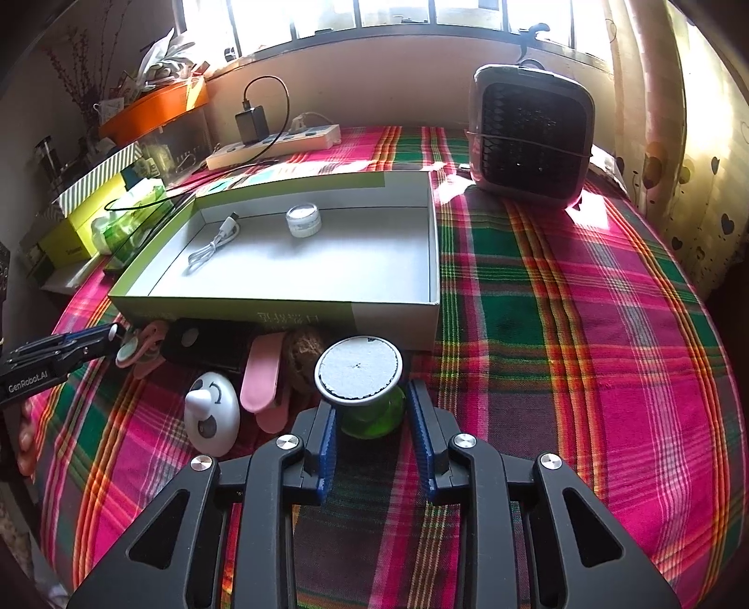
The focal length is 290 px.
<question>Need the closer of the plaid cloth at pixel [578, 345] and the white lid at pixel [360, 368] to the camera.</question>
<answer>The white lid.</answer>
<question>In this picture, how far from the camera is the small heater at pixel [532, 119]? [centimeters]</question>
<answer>17.0 centimeters.</answer>
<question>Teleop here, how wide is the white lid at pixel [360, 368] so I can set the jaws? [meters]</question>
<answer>0.033 meters.</answer>
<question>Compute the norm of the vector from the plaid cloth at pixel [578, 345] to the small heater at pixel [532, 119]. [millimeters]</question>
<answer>182 millimeters.</answer>
